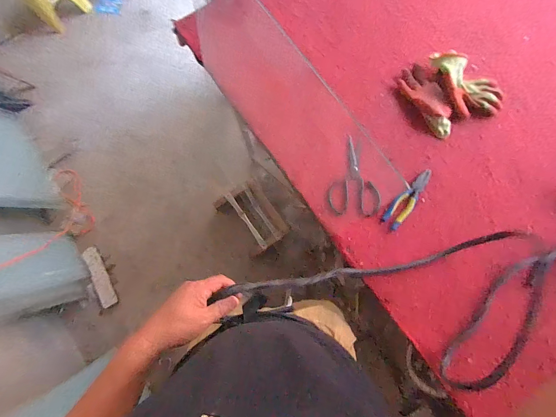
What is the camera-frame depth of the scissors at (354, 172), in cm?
76.0
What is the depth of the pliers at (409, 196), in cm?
73.6
